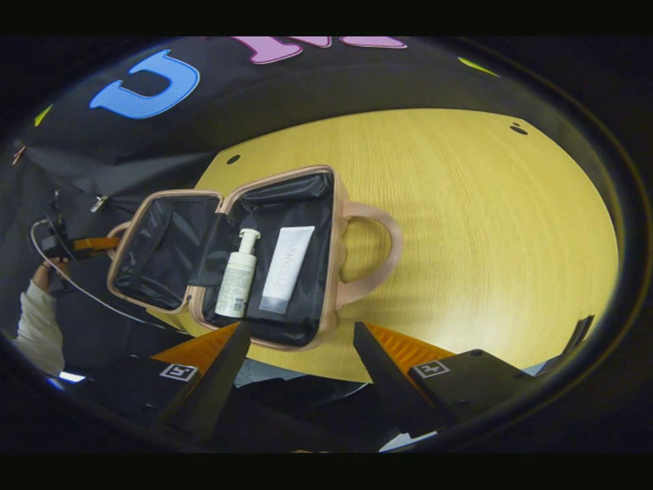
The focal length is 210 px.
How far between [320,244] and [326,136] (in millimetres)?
352

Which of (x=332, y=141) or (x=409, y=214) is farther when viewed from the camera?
(x=332, y=141)

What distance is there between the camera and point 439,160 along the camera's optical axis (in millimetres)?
311

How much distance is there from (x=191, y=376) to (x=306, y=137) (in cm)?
60.0

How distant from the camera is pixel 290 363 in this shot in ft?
0.853

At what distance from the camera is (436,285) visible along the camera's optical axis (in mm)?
243

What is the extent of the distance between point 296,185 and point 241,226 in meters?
0.144

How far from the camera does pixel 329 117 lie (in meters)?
0.488

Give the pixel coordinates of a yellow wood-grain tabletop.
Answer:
[471, 224]

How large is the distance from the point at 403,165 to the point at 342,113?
29.4 centimetres

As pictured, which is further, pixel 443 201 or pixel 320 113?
pixel 320 113

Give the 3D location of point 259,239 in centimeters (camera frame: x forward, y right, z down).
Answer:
(36.8, -12.3, -1.3)

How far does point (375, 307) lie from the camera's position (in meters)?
0.257

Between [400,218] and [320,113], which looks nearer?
[400,218]

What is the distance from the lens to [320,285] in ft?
0.968

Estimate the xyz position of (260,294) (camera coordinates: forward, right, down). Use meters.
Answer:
(0.318, -0.107, 0.092)

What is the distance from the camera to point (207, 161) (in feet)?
2.063

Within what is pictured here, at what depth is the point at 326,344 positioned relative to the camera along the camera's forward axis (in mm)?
256
